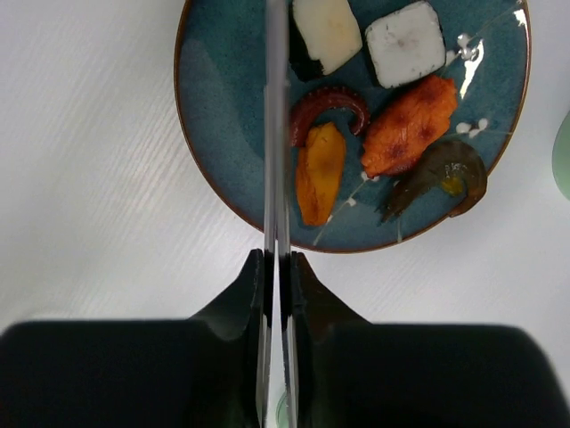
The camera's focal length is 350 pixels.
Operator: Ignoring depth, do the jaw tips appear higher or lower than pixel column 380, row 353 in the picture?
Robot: higher
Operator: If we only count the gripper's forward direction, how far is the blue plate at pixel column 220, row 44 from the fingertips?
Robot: around 0.127 m
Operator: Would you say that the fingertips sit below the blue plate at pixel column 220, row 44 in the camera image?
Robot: yes
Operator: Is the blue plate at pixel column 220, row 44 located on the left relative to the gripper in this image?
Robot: yes
